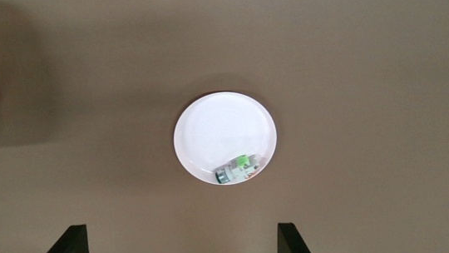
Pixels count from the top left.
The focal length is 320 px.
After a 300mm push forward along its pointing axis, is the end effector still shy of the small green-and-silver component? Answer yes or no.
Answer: Yes.
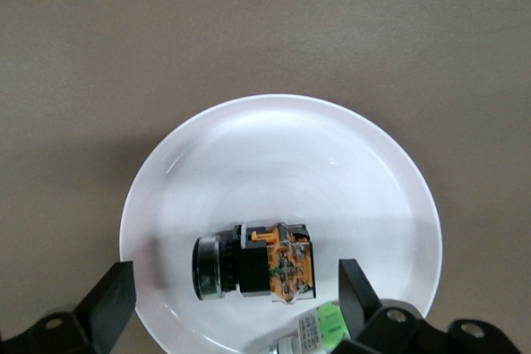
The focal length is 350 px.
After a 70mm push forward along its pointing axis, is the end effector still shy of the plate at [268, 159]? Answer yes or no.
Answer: No.
